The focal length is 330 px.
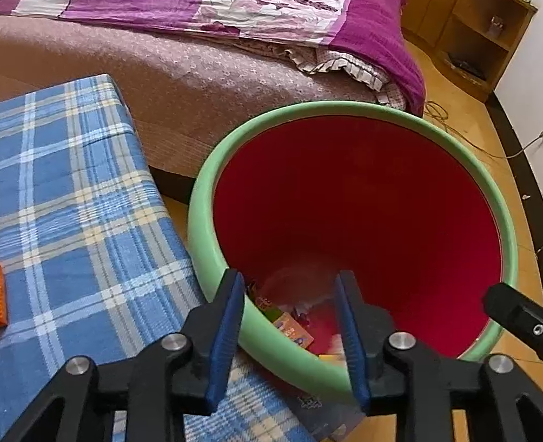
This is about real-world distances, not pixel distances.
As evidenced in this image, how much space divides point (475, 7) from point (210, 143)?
7.480ft

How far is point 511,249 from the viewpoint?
206mm

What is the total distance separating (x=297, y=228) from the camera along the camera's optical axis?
0.378m

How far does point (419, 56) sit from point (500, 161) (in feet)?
3.905

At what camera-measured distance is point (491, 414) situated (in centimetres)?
5.2

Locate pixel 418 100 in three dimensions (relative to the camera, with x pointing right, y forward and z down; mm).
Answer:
(273, 546, -221)

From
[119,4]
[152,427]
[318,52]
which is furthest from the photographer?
[119,4]

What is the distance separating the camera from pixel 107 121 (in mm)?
266

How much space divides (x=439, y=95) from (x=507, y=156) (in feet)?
1.897

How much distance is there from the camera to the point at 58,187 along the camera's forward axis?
0.698ft

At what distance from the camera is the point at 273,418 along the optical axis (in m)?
0.150

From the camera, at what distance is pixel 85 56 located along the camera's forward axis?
595 mm

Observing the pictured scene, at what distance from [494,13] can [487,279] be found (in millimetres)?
2438

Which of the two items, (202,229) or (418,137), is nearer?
(202,229)

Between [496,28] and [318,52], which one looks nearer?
[318,52]

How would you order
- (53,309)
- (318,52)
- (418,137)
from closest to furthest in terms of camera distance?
(53,309) < (418,137) < (318,52)

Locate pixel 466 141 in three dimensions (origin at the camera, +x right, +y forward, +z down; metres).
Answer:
(0.997, 1.457, -0.395)

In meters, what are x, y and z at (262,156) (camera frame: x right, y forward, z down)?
(-0.008, 0.267, -0.052)

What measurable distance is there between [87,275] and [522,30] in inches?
94.26

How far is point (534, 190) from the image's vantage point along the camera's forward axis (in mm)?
1158

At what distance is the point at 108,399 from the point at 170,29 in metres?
0.700

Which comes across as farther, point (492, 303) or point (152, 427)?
point (492, 303)

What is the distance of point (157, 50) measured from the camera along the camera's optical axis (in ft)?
1.906
